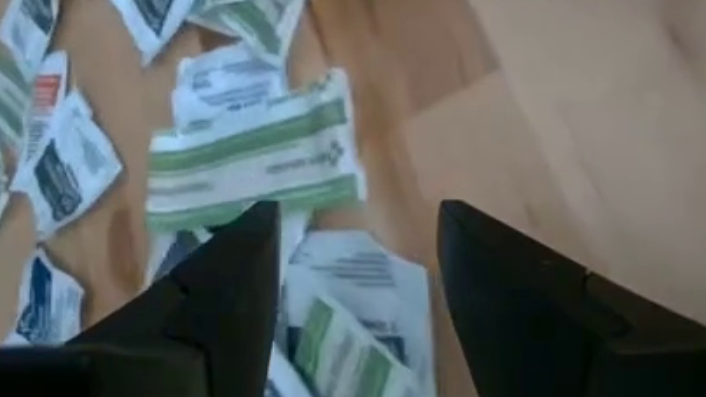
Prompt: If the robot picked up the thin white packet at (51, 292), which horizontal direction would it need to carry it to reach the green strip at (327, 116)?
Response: Right.

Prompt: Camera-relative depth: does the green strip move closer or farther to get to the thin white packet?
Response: Farther.

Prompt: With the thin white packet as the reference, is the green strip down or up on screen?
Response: Up.

